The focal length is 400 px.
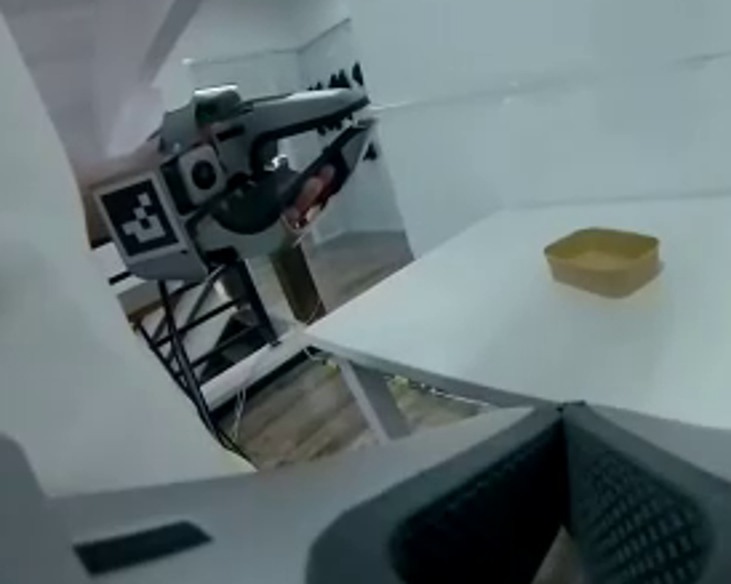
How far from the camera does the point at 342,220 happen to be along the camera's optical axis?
185.03 inches

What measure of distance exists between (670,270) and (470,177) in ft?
2.19

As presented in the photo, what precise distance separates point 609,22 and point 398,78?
24.59 inches

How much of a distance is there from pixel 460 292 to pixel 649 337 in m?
0.33

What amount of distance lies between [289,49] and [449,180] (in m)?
3.88

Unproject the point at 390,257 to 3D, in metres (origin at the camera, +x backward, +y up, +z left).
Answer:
(-3.540, 0.289, -0.205)

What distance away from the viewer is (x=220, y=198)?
28.3 centimetres

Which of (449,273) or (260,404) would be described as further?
(260,404)

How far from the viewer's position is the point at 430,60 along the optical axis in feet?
3.12

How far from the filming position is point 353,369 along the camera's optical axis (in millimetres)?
714

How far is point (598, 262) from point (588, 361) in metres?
0.23

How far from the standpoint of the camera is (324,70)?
3.86m

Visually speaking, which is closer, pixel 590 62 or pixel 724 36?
pixel 724 36

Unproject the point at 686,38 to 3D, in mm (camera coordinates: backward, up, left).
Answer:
(-464, 455, -535)

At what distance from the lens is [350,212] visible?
14.863 ft

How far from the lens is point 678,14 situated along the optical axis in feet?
1.49

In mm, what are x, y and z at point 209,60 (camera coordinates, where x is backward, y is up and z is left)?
(-3823, 2123, 1686)

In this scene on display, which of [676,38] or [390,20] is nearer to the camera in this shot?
[676,38]

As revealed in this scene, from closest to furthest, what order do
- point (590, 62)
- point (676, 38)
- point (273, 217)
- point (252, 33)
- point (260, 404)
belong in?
point (273, 217)
point (676, 38)
point (590, 62)
point (260, 404)
point (252, 33)

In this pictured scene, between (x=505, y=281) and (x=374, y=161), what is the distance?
3.53m

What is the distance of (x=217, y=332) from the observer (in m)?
2.71

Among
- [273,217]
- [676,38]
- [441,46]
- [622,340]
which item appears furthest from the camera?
[441,46]

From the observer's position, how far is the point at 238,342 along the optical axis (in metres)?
2.54
